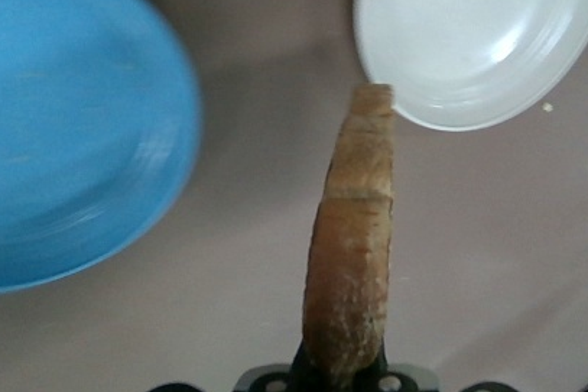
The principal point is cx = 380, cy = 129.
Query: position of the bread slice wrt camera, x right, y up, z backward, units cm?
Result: (-0.7, -2.5, -13.0)
